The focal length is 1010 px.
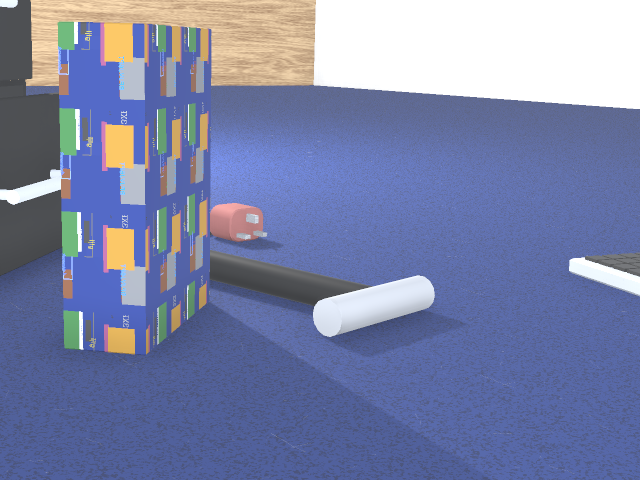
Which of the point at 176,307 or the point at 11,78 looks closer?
the point at 176,307

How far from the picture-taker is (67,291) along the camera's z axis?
2.132 feet

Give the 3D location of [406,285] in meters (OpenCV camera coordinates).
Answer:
(0.065, 0.034, 0.755)

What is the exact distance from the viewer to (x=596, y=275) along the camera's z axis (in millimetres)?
894

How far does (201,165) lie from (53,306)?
0.156 metres

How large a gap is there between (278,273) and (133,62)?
0.782 ft

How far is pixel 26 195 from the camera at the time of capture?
2.566 feet

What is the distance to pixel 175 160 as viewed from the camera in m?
0.684

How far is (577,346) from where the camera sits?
69.7 centimetres

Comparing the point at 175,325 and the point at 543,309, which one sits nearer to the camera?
the point at 175,325

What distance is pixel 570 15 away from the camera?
13.154 feet

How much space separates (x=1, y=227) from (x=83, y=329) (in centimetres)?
21.0

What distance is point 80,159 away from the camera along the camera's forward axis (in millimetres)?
632

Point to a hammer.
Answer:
[316, 287]

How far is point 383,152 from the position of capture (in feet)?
6.426

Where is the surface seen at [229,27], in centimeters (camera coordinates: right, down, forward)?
(-43.6, -102.4, 486.0)

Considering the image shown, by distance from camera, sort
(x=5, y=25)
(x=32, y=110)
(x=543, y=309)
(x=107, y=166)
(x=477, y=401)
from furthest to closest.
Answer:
(x=5, y=25)
(x=32, y=110)
(x=543, y=309)
(x=107, y=166)
(x=477, y=401)

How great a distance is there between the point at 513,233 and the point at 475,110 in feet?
7.769
